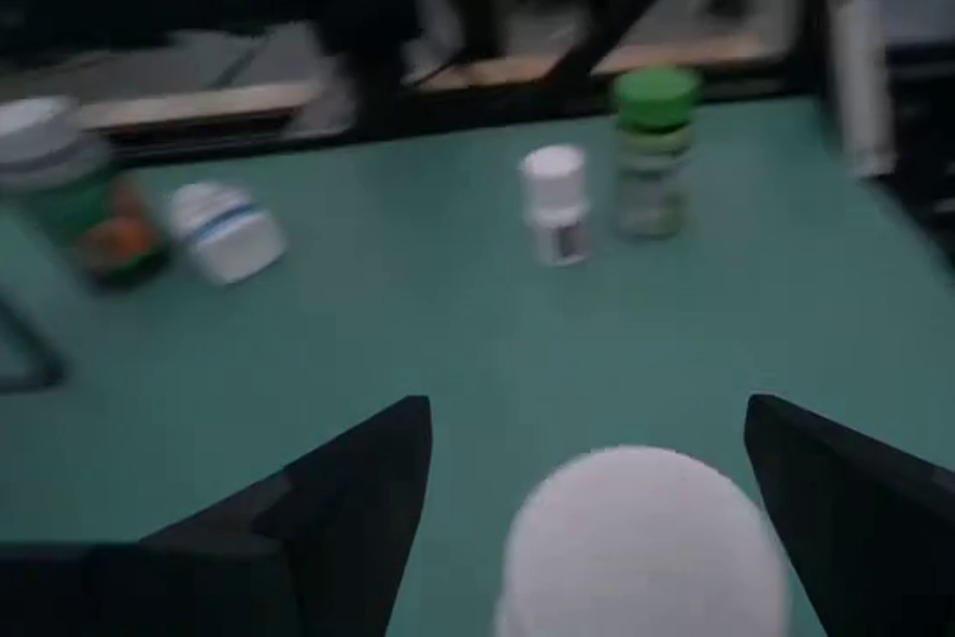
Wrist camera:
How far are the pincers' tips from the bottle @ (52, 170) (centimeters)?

Estimated at 39 cm.

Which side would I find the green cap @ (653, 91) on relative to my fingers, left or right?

Pretty sure it's right.

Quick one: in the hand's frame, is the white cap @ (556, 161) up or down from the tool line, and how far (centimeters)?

The TCP, moving up or down in the gripper's frame to center on the white cap @ (556, 161), needs to go 3 cm up.

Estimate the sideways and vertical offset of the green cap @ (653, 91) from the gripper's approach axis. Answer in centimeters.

It's 5 cm right and 7 cm up in the gripper's frame.

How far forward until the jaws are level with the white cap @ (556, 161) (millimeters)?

Roughly 244 mm ahead of the tips.

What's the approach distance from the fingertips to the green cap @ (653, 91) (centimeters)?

Approx. 25 cm.

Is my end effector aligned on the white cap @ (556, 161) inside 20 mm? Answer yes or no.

no

